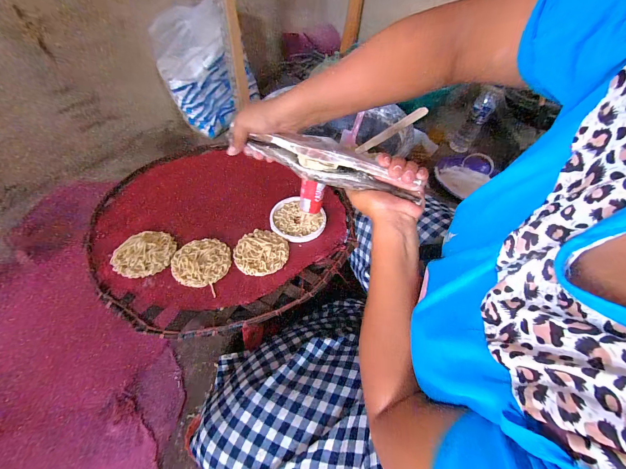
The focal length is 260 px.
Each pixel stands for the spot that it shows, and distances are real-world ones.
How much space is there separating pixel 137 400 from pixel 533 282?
22.59 inches

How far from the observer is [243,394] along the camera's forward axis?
338 mm

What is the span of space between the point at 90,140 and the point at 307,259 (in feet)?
2.515

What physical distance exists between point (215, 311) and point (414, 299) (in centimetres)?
24.1

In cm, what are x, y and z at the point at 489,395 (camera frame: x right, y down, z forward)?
(10.7, 9.8, 16.0)

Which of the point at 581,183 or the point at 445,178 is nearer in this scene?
the point at 581,183

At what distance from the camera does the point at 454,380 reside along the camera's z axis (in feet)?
0.616

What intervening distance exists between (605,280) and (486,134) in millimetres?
898

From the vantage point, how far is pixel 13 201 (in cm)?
63.7

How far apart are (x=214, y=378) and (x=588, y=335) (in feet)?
1.673

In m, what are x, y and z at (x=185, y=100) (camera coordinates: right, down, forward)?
(-0.391, -0.411, 0.803)

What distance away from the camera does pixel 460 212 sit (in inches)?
11.37

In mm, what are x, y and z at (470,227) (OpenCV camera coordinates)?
(156, -7, 261)

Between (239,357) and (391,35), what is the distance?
1.715 feet

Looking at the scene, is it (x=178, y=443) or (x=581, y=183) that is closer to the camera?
(x=581, y=183)

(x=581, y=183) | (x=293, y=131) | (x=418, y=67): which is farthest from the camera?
(x=293, y=131)

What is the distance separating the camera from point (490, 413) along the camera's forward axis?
16.5 cm

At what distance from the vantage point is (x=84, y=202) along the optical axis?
2.440 ft

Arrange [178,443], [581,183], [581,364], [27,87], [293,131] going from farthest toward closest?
[27,87] → [178,443] → [293,131] → [581,183] → [581,364]

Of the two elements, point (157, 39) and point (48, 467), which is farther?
point (157, 39)

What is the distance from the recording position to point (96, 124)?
0.733 meters

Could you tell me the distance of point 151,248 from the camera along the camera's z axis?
1.206 feet

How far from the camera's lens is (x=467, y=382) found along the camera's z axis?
17.8 cm
